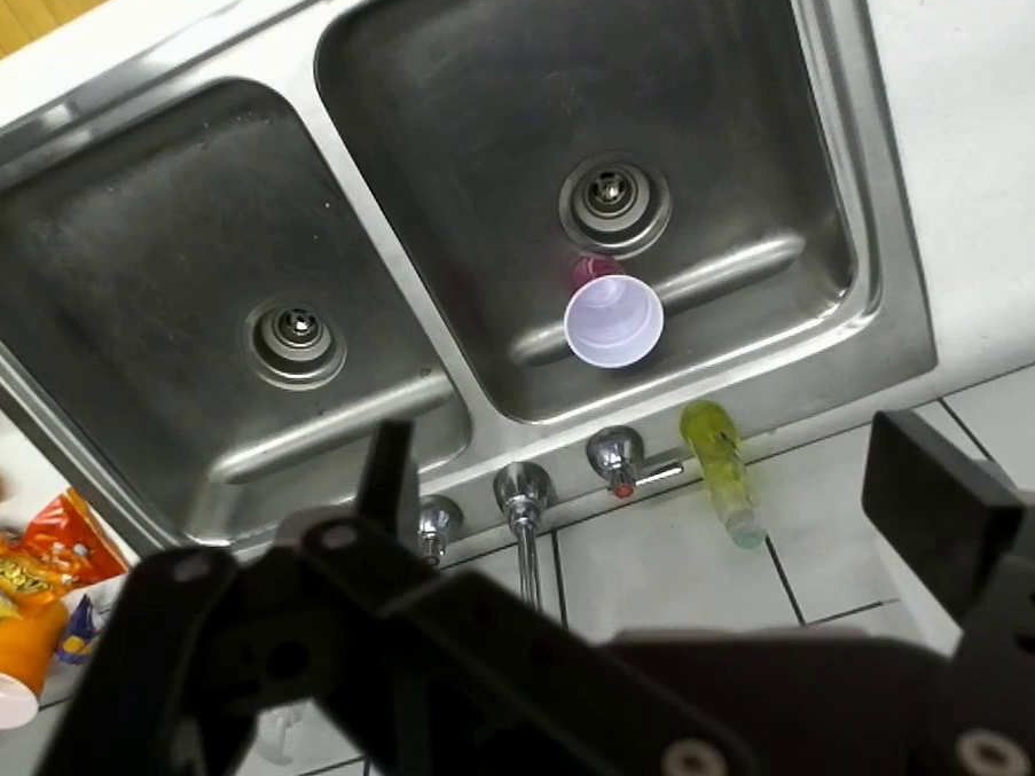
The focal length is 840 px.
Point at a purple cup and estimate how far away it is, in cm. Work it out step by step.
Location: (613, 320)
Edge pixels: (563, 322), (664, 322)
Apparent size = 664 − 563 = 101 px
Physical size ≈ 9.4 cm
Distance from the camera = focal length × physical size / apparent size = 840 × 9.4 / 101 = 78.2 cm
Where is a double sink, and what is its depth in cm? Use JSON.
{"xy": [362, 193], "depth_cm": 68.7}
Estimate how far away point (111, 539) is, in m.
0.90
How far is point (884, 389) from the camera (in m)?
0.81
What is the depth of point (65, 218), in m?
0.83
